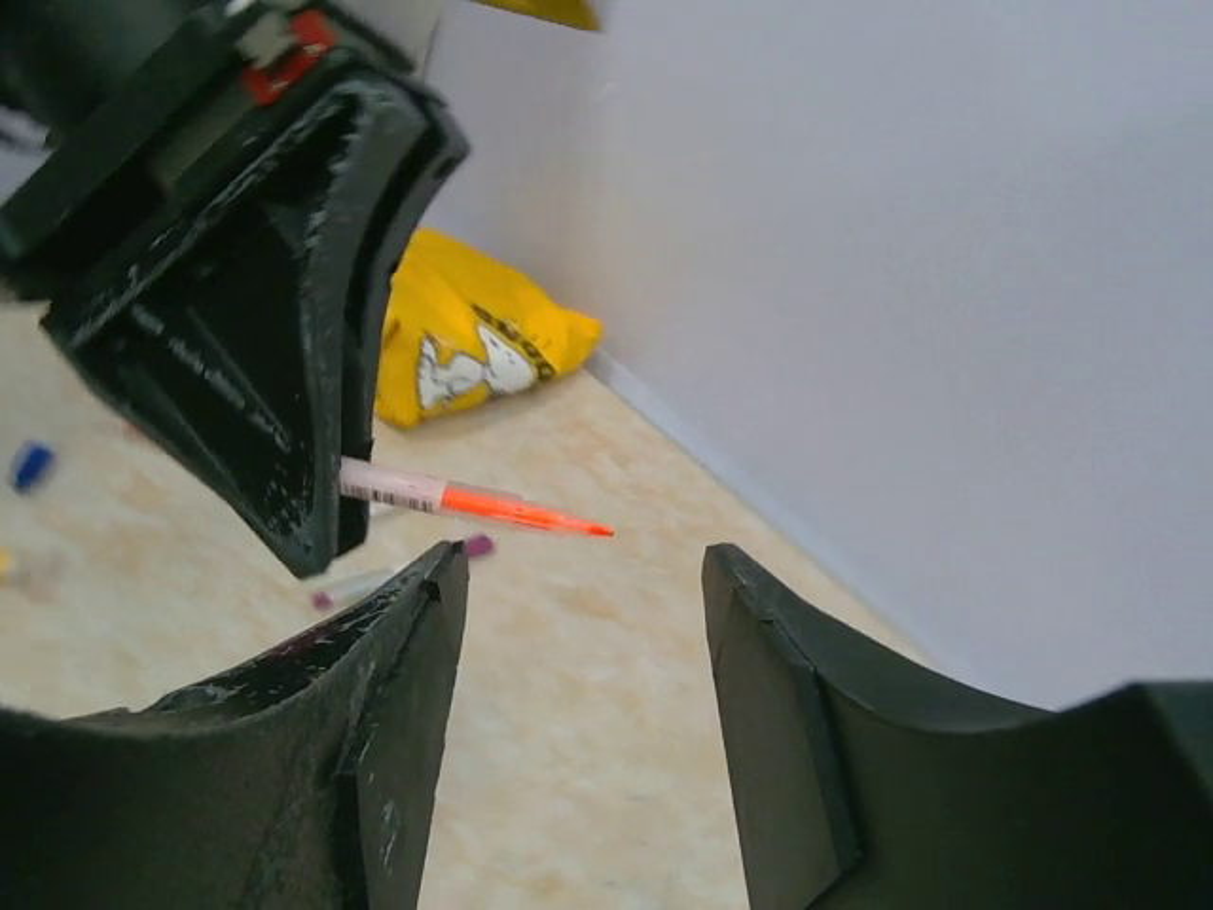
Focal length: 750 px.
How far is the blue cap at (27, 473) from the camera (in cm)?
44.4
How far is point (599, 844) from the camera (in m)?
0.435
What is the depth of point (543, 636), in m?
0.531
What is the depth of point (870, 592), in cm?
73.4
